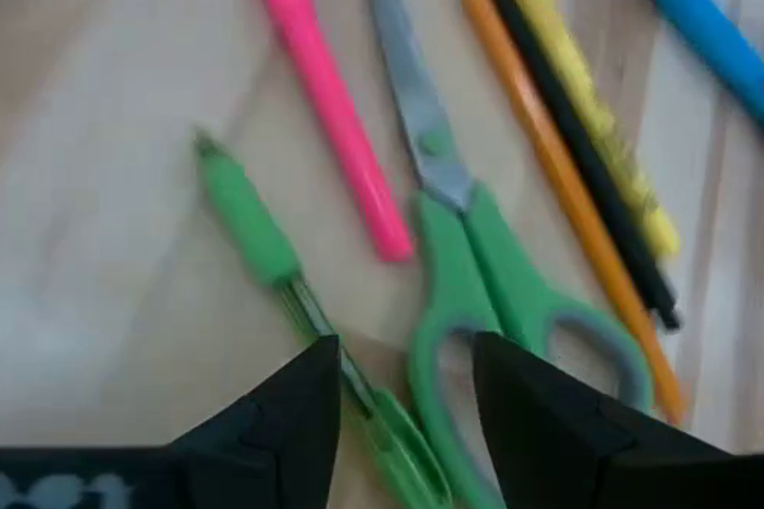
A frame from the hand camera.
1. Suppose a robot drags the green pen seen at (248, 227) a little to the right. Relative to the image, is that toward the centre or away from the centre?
Toward the centre
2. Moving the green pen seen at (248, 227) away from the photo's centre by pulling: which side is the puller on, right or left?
Left
